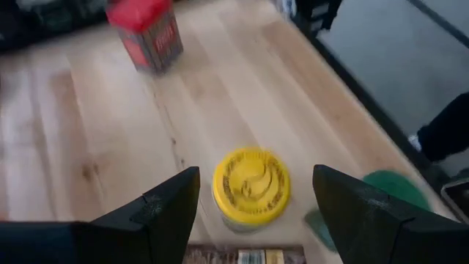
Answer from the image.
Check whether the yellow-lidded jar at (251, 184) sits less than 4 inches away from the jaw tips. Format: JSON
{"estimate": true}
